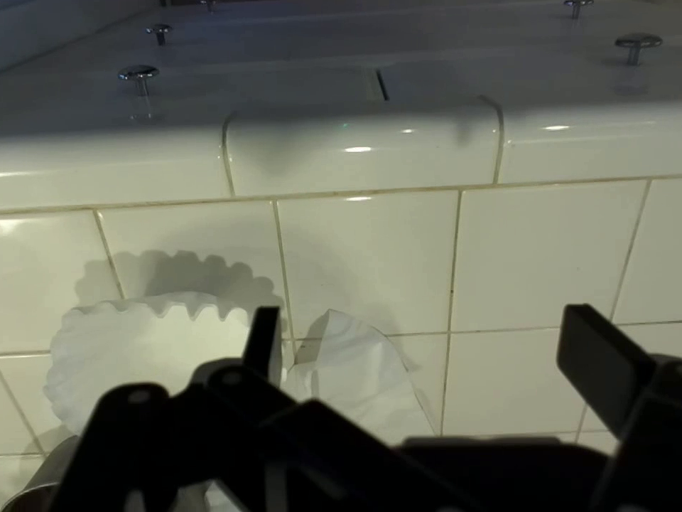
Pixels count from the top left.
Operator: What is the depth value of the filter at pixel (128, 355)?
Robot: 29.6 cm.
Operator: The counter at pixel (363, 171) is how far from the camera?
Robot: 30.6 cm.
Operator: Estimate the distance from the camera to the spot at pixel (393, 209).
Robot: 31.9 cm.
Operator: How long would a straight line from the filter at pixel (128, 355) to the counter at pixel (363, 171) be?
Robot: 17.2 cm.
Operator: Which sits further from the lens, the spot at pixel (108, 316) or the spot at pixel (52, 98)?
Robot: The spot at pixel (52, 98).
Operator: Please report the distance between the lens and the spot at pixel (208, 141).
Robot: 30.0 cm.
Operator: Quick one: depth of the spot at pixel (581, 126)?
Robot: 29.4 cm.
